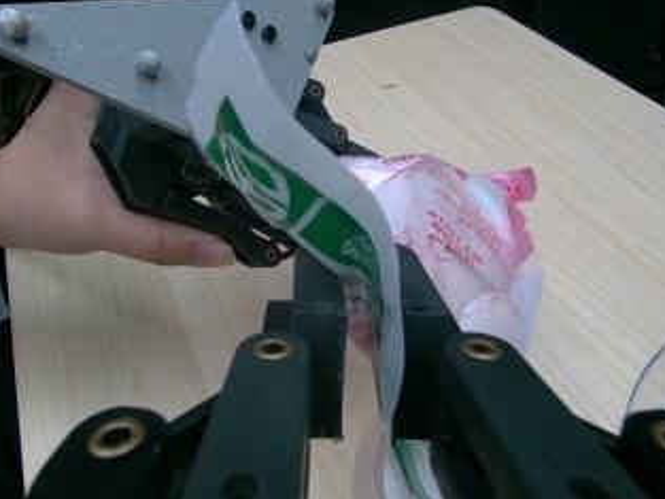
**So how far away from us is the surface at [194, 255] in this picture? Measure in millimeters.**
185 millimeters.

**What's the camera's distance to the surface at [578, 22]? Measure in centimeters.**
134.6 centimeters.

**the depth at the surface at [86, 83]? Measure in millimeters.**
104 millimeters.

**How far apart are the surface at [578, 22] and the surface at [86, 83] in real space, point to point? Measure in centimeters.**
158.0 centimeters.

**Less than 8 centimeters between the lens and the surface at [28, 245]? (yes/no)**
No.

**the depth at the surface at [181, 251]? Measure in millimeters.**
184 millimeters.

